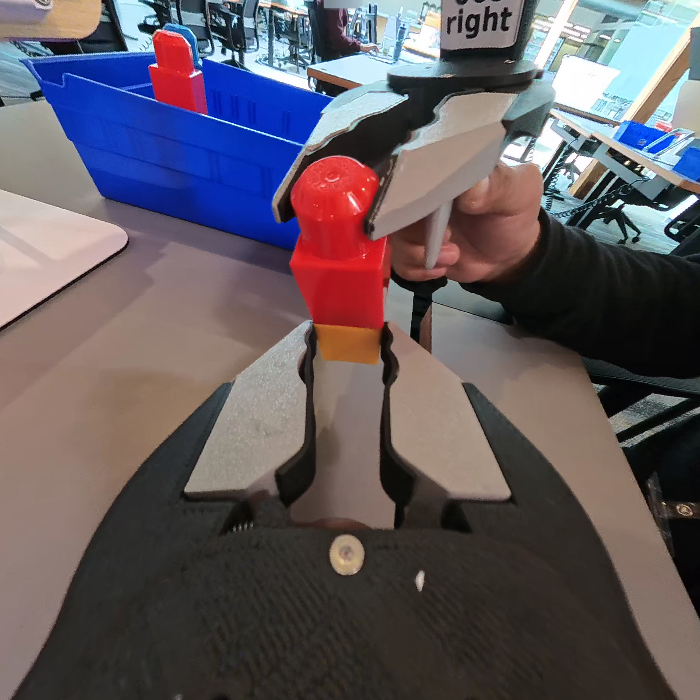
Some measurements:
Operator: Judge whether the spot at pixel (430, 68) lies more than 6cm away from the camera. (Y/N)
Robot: Y
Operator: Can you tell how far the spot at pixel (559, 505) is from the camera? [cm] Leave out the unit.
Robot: 6.1
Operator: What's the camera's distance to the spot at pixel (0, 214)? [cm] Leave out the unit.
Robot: 25.1
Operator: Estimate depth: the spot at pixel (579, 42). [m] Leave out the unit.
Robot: 4.517
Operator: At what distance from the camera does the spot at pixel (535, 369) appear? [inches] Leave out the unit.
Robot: 10.7
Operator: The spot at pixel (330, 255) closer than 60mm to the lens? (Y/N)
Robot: N
